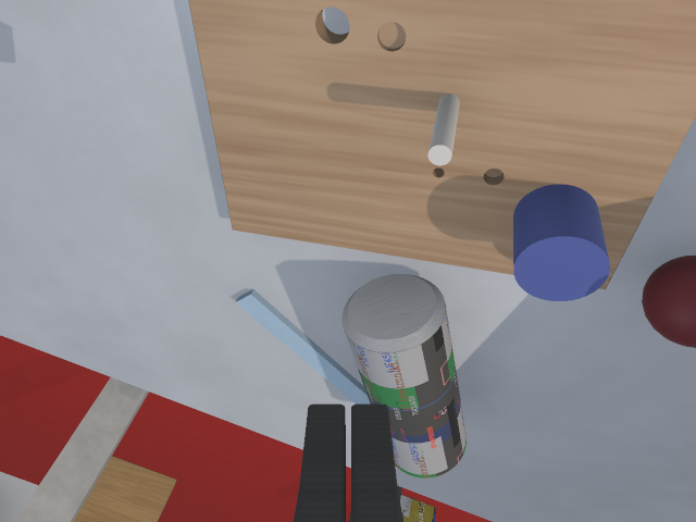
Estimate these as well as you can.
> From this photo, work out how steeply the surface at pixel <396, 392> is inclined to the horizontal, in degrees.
roughly 1 degree
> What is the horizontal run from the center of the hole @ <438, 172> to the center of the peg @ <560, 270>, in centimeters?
roughly 5.4 cm
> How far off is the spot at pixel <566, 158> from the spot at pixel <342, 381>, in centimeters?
roughly 21.6 cm
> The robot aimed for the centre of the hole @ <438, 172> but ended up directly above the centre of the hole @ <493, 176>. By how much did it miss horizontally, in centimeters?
roughly 2.3 cm
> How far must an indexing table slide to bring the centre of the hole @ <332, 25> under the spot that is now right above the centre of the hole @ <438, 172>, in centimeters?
roughly 7.3 cm
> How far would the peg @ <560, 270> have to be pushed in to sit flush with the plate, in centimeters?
roughly 3.4 cm
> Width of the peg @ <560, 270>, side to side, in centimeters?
roughly 3.4 cm
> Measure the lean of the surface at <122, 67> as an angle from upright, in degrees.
roughly 90 degrees
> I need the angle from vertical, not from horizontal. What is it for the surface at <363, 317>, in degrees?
roughly 0 degrees
